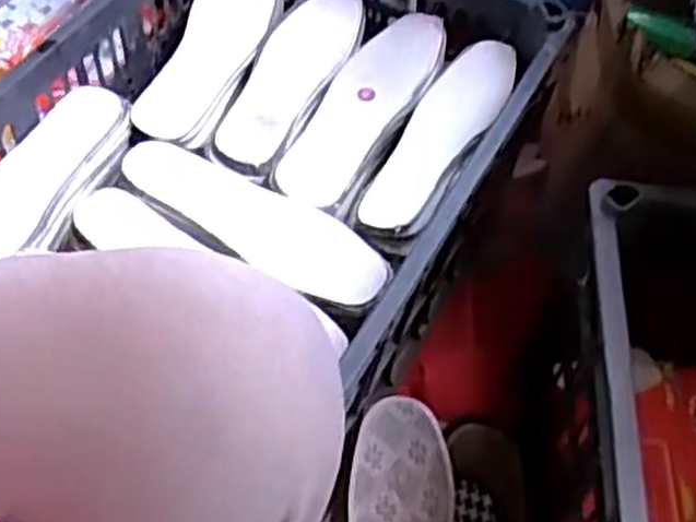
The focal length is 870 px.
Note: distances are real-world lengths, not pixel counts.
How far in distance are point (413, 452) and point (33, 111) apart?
41.7 centimetres

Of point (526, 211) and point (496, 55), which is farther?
point (526, 211)

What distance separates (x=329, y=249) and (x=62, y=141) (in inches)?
8.97

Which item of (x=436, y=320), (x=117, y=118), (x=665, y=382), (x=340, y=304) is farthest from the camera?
(x=436, y=320)

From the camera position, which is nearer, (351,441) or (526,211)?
(351,441)

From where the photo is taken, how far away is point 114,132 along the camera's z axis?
0.68 metres

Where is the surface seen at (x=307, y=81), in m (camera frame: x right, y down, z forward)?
(-0.035, -0.153, 0.735)

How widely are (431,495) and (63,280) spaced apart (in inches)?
18.43

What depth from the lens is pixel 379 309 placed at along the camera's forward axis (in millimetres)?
551

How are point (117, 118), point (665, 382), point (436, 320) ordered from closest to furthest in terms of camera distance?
1. point (117, 118)
2. point (665, 382)
3. point (436, 320)

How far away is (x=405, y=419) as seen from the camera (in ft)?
2.46

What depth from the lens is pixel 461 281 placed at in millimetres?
901

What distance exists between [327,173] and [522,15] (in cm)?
21.4

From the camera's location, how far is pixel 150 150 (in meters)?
0.68

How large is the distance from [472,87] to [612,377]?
293 mm

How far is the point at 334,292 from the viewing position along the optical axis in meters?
0.62

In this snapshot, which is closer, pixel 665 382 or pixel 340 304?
pixel 340 304

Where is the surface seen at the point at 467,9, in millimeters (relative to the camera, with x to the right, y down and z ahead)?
(101, -217, 756)

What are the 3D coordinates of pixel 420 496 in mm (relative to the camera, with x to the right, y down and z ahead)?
(56, 187, 714)

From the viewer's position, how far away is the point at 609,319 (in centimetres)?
56.4

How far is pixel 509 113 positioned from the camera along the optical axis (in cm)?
65.0

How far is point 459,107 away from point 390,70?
0.07 metres

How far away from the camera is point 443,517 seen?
2.305ft
